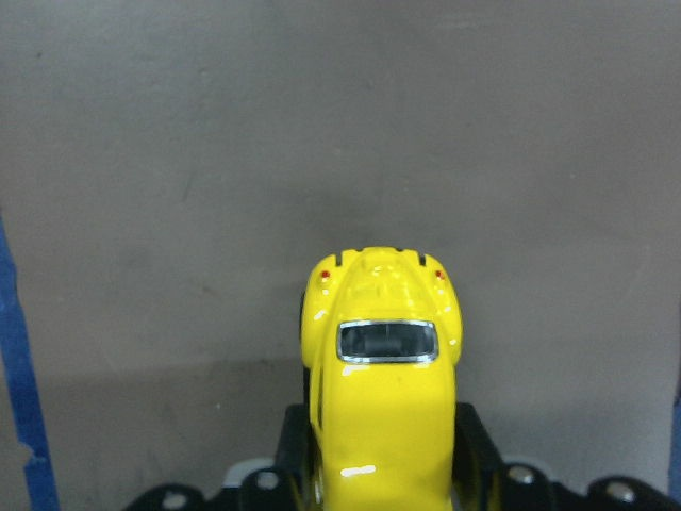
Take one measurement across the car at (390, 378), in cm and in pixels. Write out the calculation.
Real span ≈ 4.1 cm
Opposite edges: (308, 378), (454, 378)
Apparent span = 454 − 308 = 146 px
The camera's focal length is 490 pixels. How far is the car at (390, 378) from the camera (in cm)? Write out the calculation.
Depth = focal length × real span ÷ apparent span = 490 × 4.1 ÷ 146 = 13.8 cm
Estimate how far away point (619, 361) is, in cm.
18.0
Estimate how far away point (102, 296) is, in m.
0.166
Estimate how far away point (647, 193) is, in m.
0.170
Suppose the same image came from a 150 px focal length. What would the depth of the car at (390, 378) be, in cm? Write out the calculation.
Depth = focal length × real span ÷ apparent span = 150 × 4.1 ÷ 146 = 4.2 cm
